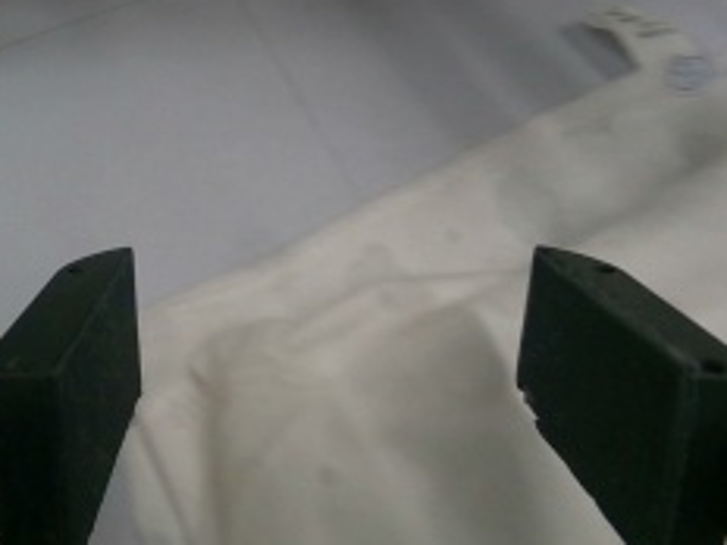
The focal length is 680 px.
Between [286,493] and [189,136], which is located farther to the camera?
[189,136]

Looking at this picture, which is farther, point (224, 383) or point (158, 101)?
point (158, 101)

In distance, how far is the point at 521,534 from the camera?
4.84 inches

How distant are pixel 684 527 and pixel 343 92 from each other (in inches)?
5.03

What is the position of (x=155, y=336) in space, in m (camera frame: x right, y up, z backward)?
(-0.044, -0.014, -0.141)

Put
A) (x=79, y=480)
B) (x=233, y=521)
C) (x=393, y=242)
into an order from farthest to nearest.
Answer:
(x=393, y=242)
(x=233, y=521)
(x=79, y=480)

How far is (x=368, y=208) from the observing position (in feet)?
0.52

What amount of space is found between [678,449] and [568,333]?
0.02 meters

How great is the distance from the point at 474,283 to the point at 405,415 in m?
0.03

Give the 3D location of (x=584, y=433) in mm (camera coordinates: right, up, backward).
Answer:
(27, -20, -88)

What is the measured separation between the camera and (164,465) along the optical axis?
128 millimetres

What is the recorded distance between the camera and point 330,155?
0.538 feet

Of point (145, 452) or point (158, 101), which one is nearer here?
point (145, 452)

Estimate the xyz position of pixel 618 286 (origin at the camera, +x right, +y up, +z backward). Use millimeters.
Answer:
(31, -2, -90)

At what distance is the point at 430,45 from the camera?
0.596 ft

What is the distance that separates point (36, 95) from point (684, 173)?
161 millimetres

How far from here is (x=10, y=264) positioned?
14.7 centimetres

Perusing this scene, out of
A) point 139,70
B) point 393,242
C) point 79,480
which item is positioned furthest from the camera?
point 139,70

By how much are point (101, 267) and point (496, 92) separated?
118mm

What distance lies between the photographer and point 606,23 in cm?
18.7

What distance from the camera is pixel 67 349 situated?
68mm

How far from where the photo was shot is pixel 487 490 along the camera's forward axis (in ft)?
0.41
